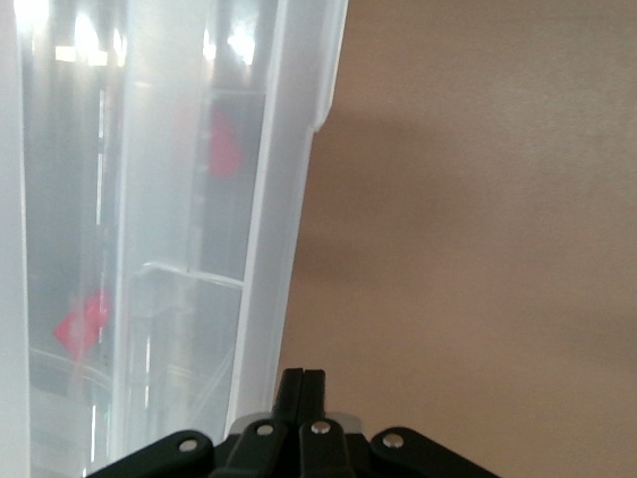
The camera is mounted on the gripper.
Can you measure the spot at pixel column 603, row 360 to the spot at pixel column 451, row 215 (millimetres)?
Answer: Roughly 142 millimetres
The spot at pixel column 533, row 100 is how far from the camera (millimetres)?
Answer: Roughly 259 millimetres
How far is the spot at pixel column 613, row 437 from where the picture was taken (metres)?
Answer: Roughly 0.298 metres
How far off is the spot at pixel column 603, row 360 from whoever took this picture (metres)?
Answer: Roughly 0.287 metres
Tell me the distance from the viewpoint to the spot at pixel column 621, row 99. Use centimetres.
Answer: Roughly 24.8 centimetres
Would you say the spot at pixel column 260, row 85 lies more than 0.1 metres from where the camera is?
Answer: Yes
